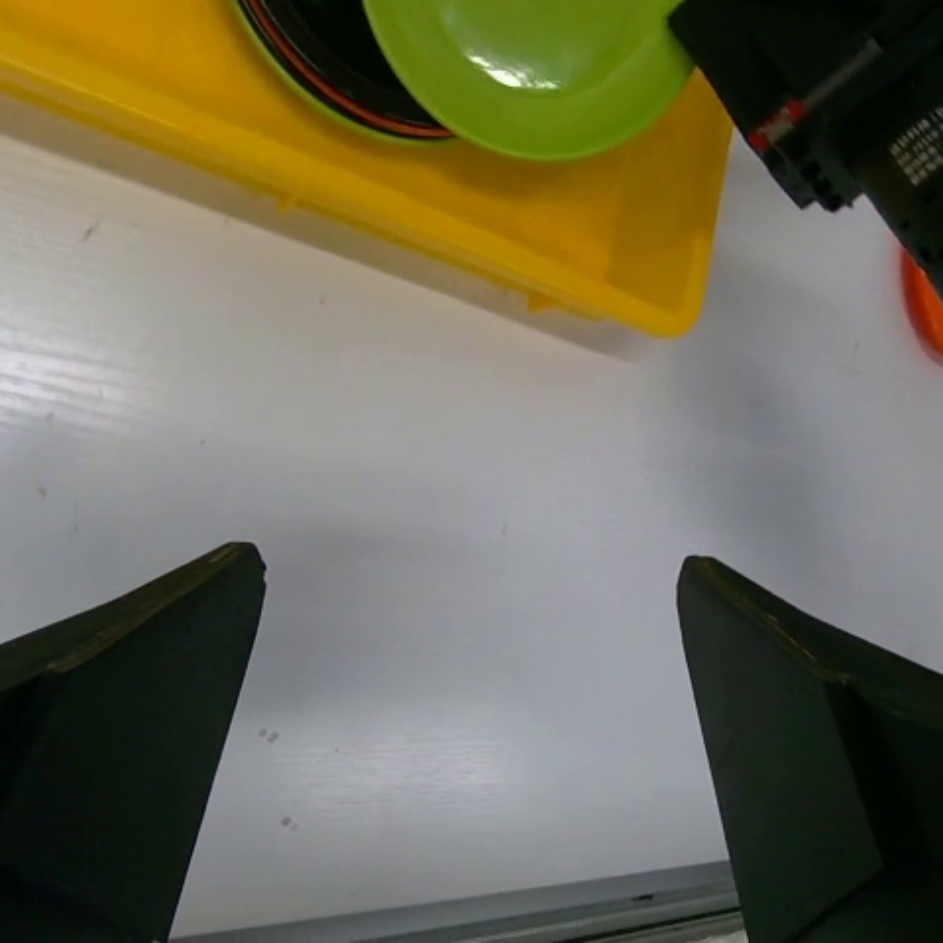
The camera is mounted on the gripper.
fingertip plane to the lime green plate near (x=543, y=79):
0.244 meters
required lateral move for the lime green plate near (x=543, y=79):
Right
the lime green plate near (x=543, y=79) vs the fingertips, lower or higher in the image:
Higher
